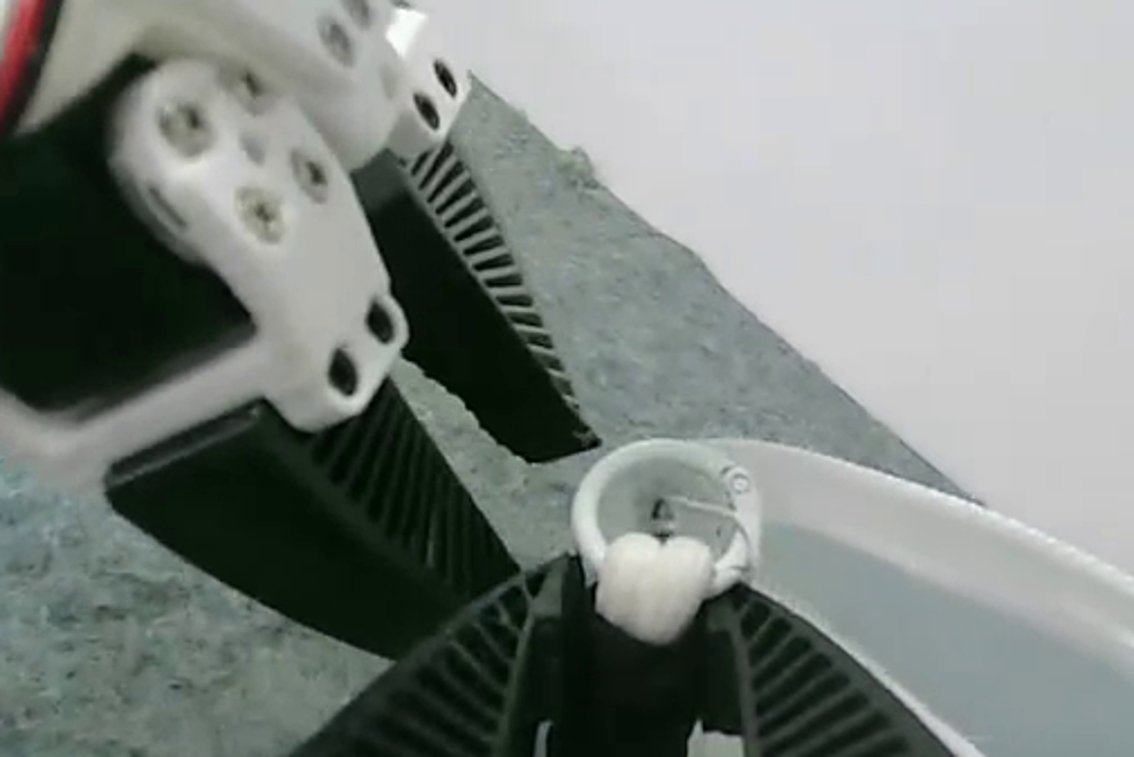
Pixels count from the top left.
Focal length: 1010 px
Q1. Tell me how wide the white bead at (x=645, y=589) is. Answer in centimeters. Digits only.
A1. 1.3

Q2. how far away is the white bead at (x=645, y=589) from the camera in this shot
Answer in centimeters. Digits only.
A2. 12.0

